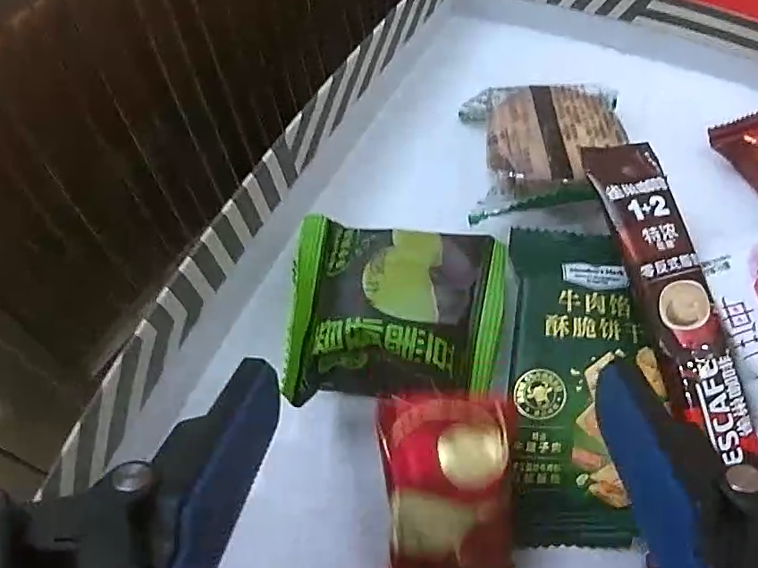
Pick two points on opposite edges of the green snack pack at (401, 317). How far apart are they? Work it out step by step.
Actual span ~ 5.6 cm
Edges: (290, 308), (498, 326)
Span in pixels = sqrt((498 - 290)**2 + (326 - 308)**2) = 209 px
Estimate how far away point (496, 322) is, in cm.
14.7
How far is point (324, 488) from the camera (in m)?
0.133
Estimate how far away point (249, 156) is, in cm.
46.4
